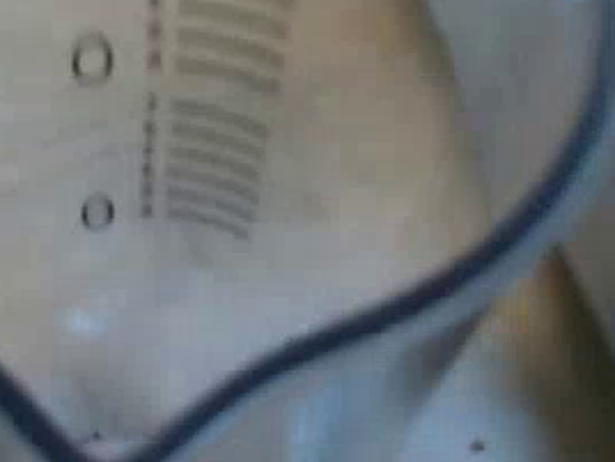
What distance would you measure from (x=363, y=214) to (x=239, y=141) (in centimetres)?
2.2

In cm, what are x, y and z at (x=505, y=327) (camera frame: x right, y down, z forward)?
(2.8, 1.3, 19.6)

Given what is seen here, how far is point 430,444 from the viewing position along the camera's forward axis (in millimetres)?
186

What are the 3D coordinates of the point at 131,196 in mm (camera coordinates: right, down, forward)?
(-25, -5, 198)

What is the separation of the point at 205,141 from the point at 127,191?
0.048ft

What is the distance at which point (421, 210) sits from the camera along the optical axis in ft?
0.672

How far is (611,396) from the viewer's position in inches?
7.58

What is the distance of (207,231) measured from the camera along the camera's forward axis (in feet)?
0.651

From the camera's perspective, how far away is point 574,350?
0.641 ft

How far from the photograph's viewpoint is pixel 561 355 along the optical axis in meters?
0.195

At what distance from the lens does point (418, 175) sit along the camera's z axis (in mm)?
208

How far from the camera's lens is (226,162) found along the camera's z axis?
0.204 m

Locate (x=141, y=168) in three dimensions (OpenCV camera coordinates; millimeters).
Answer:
(-24, -9, 199)

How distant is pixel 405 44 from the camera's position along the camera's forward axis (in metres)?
0.219

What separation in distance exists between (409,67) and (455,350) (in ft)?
0.171

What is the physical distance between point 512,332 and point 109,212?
0.059m
